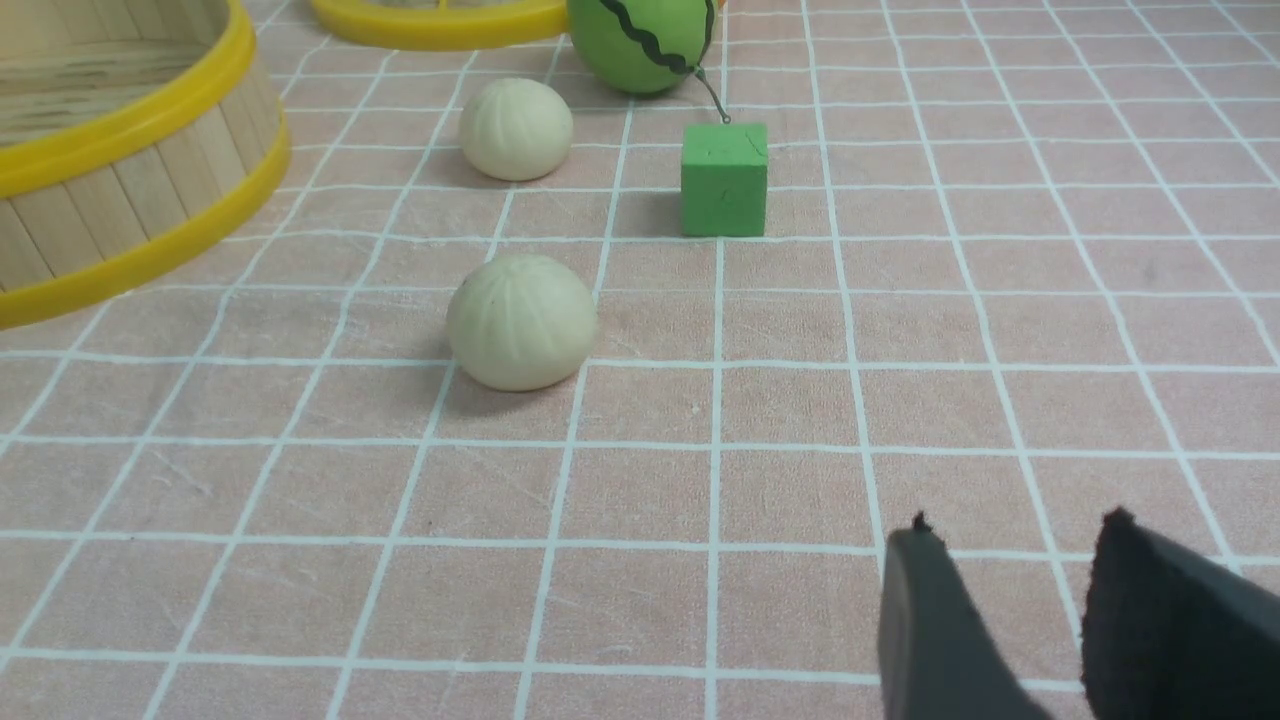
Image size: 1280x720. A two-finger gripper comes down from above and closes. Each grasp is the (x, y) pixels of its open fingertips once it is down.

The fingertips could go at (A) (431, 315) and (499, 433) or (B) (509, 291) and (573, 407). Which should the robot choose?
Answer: B

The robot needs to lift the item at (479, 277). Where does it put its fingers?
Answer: [[415, 376], [636, 324]]

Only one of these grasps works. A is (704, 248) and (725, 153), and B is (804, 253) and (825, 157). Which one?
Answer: A

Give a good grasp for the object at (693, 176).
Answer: [[660, 197], [789, 198]]

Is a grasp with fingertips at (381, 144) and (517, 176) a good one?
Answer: No

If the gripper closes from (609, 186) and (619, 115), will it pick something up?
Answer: No

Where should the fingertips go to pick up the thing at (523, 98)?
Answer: [[450, 132], [587, 163]]

